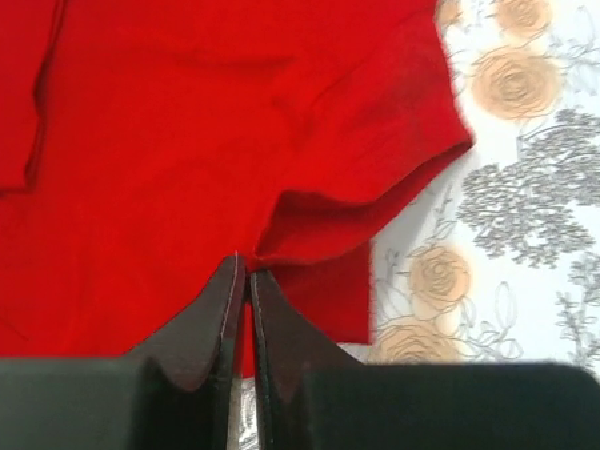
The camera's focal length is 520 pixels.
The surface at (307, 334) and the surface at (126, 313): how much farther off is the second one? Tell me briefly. By about 6.2 in.
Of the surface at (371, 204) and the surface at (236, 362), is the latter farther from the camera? No
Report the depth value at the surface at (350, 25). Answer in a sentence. Its depth is about 11.0 in.
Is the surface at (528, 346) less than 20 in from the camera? Yes
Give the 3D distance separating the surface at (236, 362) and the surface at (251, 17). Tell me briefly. Straight line: 9.8 in.
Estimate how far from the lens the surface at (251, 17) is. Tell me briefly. 11.2 in or so.
